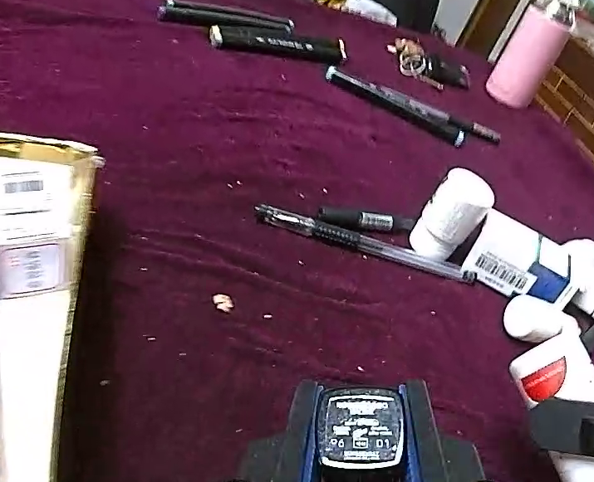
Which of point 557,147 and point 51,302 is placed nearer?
point 51,302

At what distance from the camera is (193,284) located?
24.4 cm

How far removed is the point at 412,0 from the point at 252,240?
1.50 metres

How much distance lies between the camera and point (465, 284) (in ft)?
1.03

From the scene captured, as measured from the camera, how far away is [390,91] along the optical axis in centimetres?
49.4

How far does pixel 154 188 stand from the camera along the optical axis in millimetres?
287

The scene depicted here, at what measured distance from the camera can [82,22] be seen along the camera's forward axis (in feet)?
1.38

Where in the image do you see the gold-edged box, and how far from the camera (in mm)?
(78,241), 199 mm

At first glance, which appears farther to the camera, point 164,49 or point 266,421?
point 164,49

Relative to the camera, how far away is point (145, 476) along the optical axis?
0.17 meters

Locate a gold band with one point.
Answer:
(358, 429)

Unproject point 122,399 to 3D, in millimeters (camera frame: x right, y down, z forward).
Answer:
(-70, 61, 188)

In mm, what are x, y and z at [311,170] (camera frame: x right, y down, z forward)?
(10, -49, 353)

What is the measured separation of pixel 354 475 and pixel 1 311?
173 millimetres

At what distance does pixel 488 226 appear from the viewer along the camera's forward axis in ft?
1.01

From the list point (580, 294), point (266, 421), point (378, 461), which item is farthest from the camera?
point (580, 294)

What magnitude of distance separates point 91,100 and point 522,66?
1.761 ft

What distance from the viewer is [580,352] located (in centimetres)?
15.0

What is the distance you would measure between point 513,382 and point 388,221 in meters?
0.13
